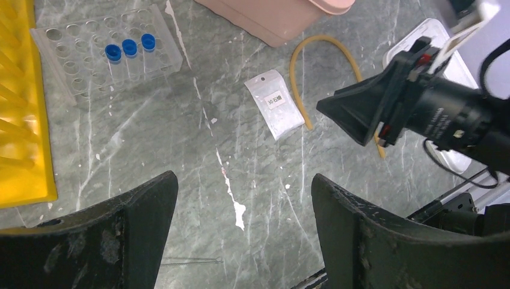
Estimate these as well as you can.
Operator: Should the gripper move to the right or to the left in order to pull away from the yellow tube rack at (21, 108)?
Robot: right
Operator: If we want the gripper closer to the small white packet at (275, 104), do we nudge it right or left?
Robot: right
Operator: If someone dragged the yellow tube rack at (21, 108) to the small white packet at (275, 104), would that drag bring the object closer to the camera or farther from it?
Robot: farther
